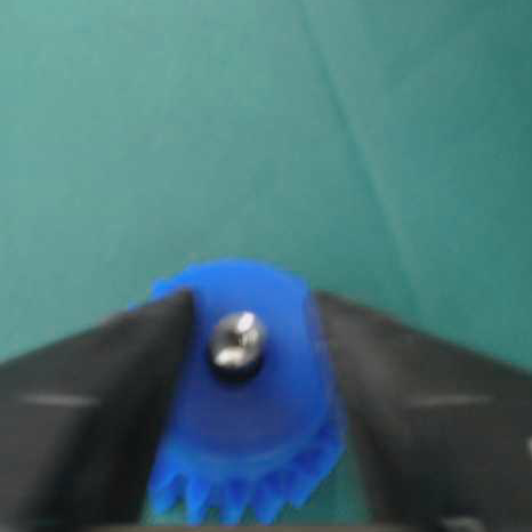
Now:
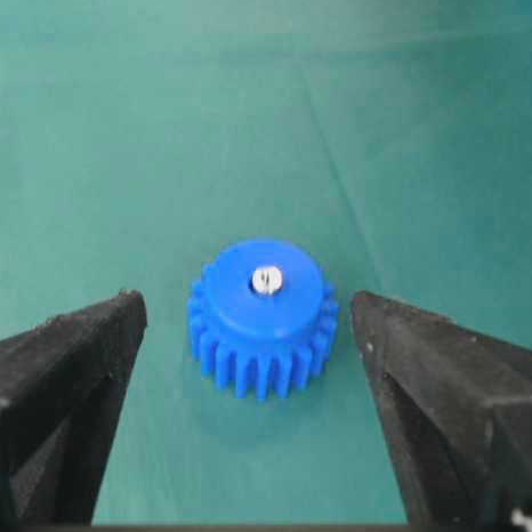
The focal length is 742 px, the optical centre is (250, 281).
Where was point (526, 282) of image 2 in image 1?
out of view
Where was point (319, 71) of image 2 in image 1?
out of view
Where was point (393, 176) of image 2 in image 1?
[429, 118]
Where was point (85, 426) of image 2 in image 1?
on the gripper
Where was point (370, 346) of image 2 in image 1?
on the gripper
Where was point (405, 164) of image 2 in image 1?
[447, 99]
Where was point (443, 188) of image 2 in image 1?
[506, 138]
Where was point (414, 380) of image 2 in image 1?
on the gripper
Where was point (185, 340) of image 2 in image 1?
hidden
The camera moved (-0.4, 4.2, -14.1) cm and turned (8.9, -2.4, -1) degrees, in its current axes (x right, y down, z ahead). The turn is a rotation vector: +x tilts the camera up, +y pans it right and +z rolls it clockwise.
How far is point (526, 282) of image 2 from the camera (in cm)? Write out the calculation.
In image 1: out of view, so can't triangulate
Depth ≈ 36.6 cm
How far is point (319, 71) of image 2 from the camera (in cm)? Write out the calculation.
In image 1: out of view, so can't triangulate
Depth ≈ 44.8 cm
